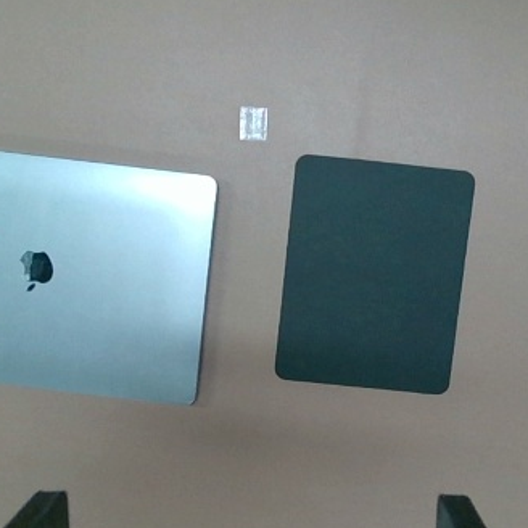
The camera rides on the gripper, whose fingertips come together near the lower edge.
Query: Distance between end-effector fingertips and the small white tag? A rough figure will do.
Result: Approx. 45 cm.
